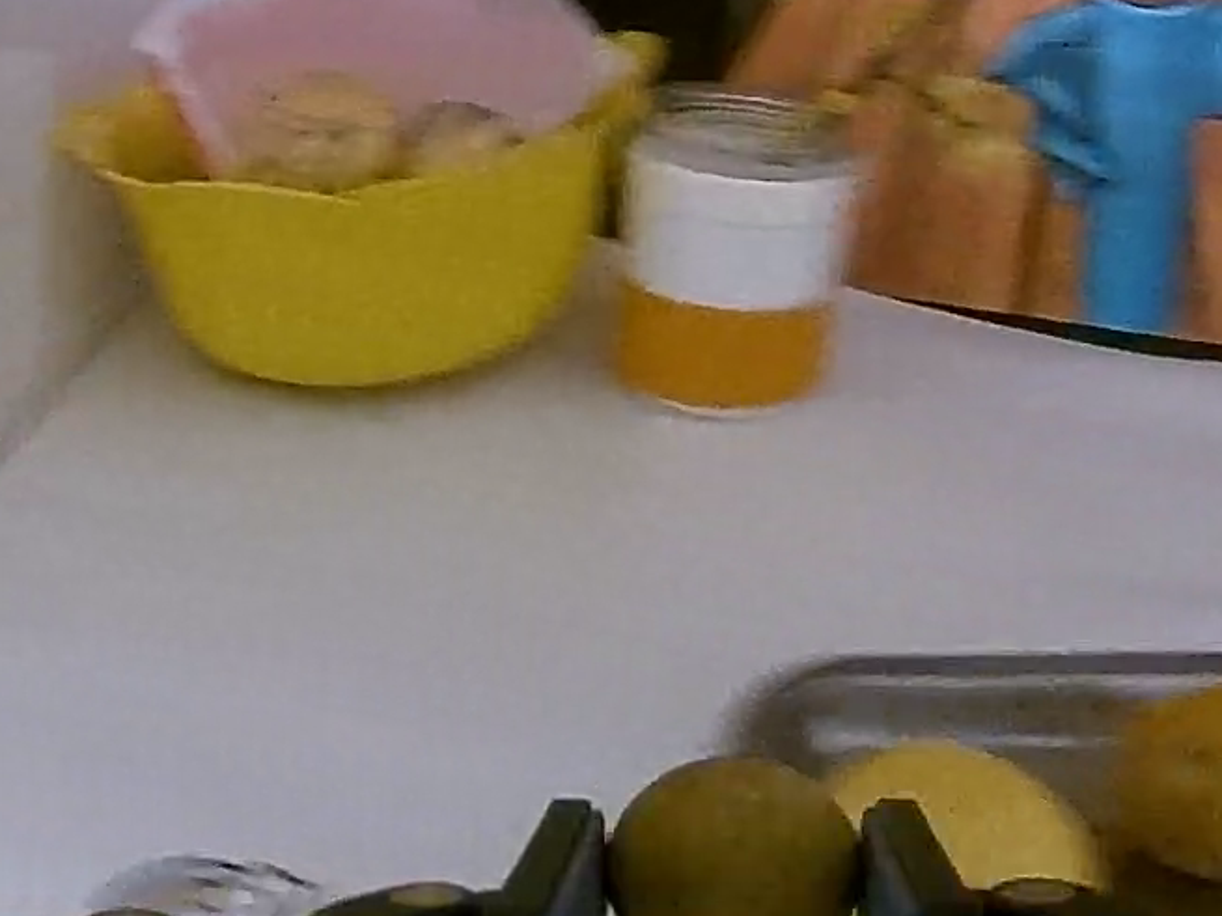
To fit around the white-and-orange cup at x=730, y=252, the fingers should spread 0.081 metres.
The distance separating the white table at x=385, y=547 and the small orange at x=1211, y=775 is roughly 0.243 metres.
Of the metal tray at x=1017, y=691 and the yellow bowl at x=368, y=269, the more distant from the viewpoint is the yellow bowl.
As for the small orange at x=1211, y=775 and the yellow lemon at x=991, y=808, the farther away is the small orange.
